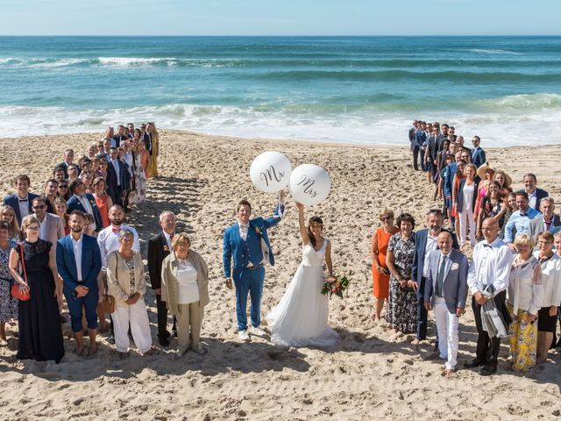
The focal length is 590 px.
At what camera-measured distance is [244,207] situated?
6.25 m

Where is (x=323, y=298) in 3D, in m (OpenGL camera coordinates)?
(0.46, -0.96, -6.35)

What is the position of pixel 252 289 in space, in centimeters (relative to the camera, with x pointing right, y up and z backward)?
(-31, -88, -648)

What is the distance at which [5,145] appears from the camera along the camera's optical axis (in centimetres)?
1867

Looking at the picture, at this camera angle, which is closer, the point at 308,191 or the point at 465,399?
the point at 465,399

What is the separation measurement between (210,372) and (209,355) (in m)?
0.35

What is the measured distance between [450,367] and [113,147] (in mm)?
7942

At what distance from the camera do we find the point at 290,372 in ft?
18.8

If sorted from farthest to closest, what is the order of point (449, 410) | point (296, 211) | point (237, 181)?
1. point (237, 181)
2. point (296, 211)
3. point (449, 410)

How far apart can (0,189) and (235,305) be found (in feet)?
25.3

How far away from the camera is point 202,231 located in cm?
1041

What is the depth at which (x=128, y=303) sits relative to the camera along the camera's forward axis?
5801 millimetres

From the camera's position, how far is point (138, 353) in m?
6.09

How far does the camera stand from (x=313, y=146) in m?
19.1

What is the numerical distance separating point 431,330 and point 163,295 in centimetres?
304

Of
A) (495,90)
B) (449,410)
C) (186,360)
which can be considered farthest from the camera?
(495,90)

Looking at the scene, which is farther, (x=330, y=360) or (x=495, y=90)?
(x=495, y=90)

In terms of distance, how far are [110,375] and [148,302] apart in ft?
6.19

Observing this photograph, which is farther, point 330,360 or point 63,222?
point 63,222

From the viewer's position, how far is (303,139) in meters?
21.6

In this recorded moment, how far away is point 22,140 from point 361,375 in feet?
57.2

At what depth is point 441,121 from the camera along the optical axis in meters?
25.5

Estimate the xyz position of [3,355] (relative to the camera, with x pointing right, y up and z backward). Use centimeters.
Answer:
(-282, -148, -596)
